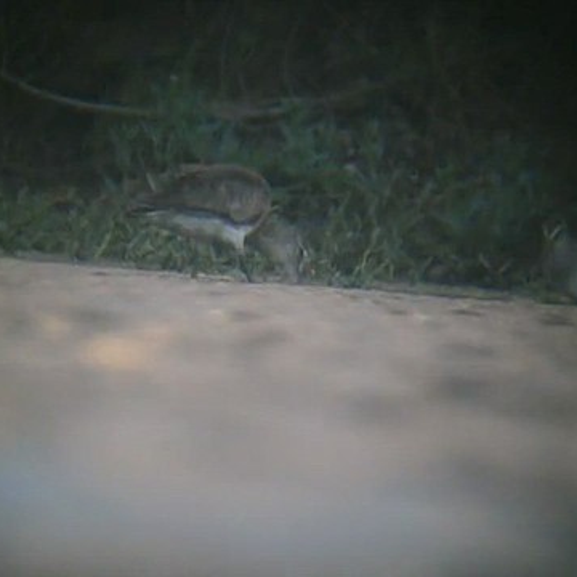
[request] What's the grasp width for the bird located at (209, 204)? Answer in a sentence.
[reply] The real width of the bird located at (209, 204) is roughly 0.10 m.
